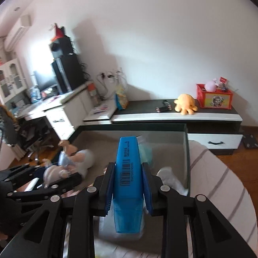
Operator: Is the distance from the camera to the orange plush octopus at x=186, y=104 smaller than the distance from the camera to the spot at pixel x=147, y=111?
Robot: Yes.
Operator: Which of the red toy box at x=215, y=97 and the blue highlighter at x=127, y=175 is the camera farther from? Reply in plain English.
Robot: Between the red toy box at x=215, y=97 and the blue highlighter at x=127, y=175, the object deeper in the scene is the red toy box.
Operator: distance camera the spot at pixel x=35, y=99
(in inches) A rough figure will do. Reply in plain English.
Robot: Along the camera's viewing axis, the spot at pixel x=35, y=99 is 64 inches out.
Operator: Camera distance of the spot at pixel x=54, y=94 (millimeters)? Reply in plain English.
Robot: From the lens, the spot at pixel x=54, y=94 is about 1260 millimeters away.
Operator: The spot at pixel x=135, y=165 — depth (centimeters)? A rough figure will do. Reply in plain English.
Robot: The estimated depth of the spot at pixel x=135, y=165 from the camera is 11 centimeters.
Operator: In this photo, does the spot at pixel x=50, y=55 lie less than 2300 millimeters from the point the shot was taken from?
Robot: Yes.
